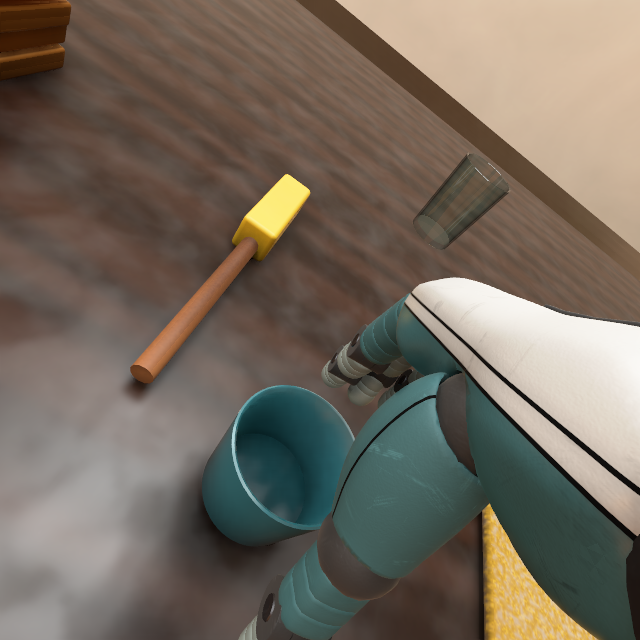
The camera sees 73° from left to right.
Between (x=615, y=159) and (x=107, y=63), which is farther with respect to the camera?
(x=615, y=159)

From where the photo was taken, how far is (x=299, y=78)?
66.6 centimetres

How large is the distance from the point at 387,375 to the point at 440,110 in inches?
59.27

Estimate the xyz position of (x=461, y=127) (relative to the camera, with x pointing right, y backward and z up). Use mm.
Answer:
(487, -1476, 663)

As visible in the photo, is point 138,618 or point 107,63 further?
point 107,63

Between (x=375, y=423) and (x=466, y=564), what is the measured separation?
251 mm

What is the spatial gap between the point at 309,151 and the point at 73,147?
283mm

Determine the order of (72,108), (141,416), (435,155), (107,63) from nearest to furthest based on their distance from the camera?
(141,416), (72,108), (107,63), (435,155)

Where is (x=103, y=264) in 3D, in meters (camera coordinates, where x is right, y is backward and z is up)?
(-0.138, -0.274, 0.036)

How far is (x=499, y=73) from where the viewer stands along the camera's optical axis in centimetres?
102.5

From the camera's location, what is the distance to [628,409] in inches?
2.19

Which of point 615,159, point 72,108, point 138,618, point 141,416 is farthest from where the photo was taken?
point 615,159

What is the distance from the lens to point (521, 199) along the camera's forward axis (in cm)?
95.9

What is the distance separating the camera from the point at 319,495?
232 millimetres

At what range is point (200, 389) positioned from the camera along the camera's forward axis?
0.847ft

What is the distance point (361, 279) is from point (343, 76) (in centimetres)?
55.5

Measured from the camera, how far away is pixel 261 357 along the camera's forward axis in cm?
29.8

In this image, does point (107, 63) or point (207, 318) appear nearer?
point (207, 318)

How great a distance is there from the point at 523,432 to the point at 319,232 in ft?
1.261

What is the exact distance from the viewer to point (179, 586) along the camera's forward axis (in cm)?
19.4

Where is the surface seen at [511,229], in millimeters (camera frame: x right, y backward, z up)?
(351, -785, 166)

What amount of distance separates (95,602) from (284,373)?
6.36 inches

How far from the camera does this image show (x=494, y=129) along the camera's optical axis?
43.26 inches
